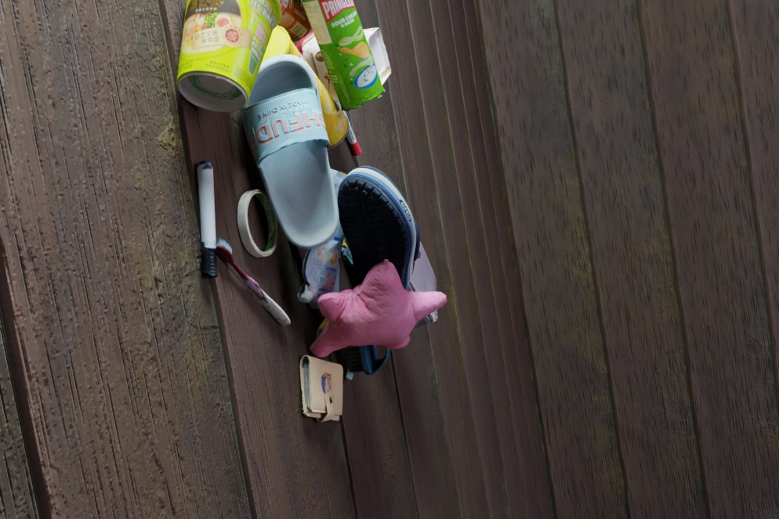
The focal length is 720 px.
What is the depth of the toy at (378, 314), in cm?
99.3
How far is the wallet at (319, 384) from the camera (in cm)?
101.5
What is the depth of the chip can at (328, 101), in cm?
101.0
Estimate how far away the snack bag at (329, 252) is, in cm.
99.1
